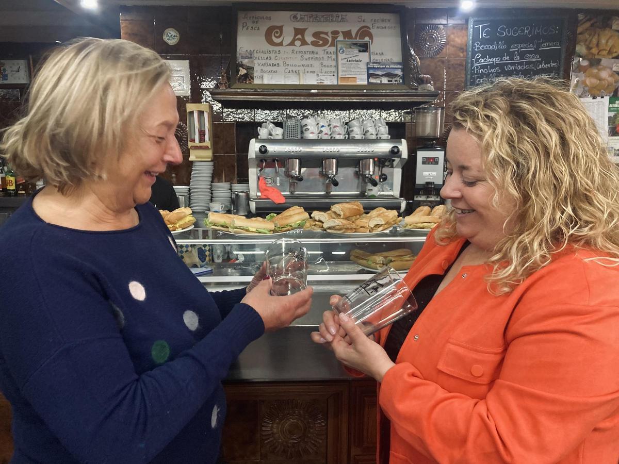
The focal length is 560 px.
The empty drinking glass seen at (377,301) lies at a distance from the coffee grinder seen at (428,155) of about 6.4 ft.
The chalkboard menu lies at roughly 9.7 ft from the camera.
